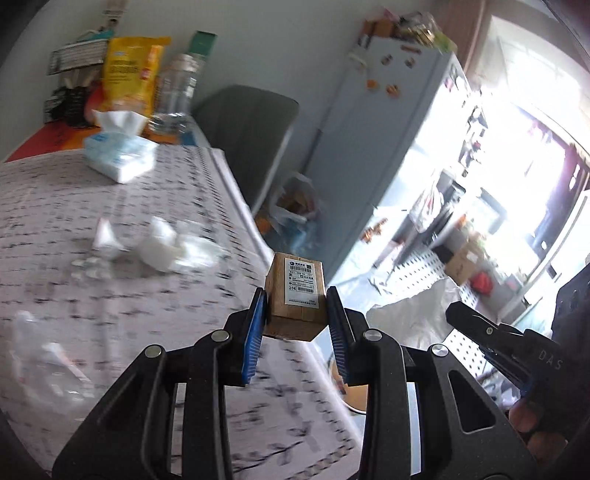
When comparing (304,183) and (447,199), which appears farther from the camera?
(447,199)

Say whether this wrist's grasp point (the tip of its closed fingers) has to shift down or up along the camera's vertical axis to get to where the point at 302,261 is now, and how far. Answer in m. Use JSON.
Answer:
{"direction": "up", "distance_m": 0.019}

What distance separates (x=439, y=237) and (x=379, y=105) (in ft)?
6.447

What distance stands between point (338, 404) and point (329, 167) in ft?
3.814

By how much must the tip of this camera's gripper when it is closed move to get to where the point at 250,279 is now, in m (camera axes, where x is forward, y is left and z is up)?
(0.123, 0.050, -0.014)

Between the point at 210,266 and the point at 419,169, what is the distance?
1.129m

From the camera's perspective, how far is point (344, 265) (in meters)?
1.249

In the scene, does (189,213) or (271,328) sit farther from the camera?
(189,213)

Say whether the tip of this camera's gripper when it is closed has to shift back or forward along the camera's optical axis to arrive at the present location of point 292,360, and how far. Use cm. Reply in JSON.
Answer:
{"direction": "forward", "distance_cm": 6.2}

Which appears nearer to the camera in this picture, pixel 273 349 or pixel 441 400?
pixel 441 400

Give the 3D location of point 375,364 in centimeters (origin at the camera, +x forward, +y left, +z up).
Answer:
(6.5, -2.8, -4.3)

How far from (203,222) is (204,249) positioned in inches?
2.68

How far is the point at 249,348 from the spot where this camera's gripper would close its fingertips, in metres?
0.059

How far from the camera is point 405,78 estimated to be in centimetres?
74.9

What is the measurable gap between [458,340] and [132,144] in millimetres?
2180

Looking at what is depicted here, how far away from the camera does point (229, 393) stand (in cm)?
14.7

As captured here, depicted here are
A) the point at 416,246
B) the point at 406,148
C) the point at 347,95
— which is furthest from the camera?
the point at 416,246

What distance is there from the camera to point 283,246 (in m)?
1.213

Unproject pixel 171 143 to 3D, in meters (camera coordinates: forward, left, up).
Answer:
(0.469, 0.305, 0.231)

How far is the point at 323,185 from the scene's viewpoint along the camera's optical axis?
1247 millimetres

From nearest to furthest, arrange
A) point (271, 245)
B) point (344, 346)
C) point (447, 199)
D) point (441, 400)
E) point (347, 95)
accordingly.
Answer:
point (441, 400)
point (344, 346)
point (347, 95)
point (271, 245)
point (447, 199)

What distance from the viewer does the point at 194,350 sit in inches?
2.59

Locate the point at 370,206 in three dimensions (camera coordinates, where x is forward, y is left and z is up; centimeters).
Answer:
(103.5, -36.3, 14.5)

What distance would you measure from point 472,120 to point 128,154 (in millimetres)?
2005

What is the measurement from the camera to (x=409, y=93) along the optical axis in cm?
75.9

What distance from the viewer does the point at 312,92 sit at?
101.2cm

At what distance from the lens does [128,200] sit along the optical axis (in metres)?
0.270
